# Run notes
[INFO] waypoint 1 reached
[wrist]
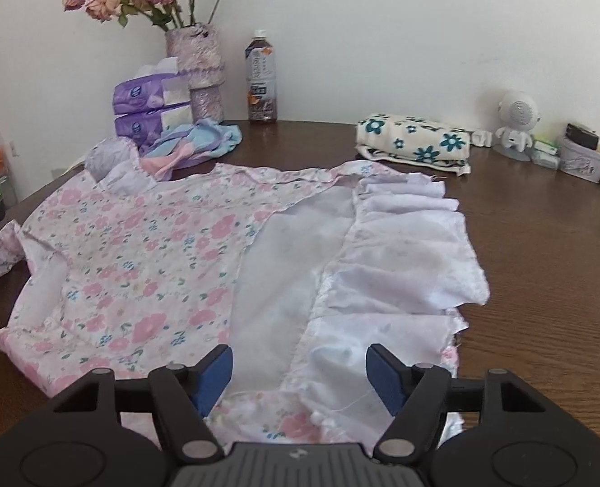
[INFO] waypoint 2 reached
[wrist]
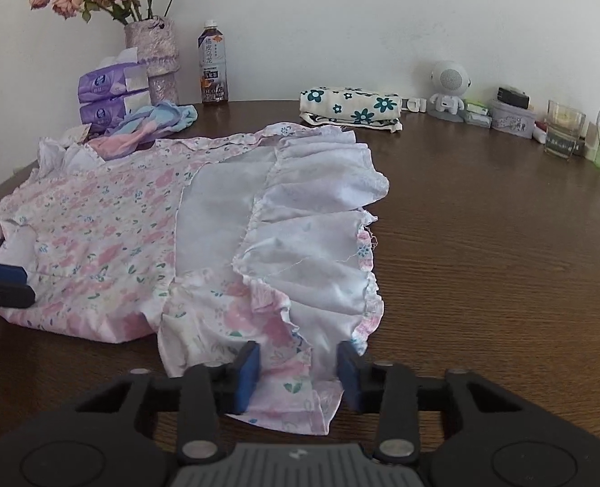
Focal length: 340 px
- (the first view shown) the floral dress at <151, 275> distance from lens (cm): 25
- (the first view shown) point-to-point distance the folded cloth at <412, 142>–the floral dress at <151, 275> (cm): 38
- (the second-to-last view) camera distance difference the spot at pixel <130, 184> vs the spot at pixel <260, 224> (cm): 8
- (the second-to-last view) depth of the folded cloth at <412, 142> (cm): 45
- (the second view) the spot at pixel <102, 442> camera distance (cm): 5
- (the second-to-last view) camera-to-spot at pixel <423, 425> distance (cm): 6
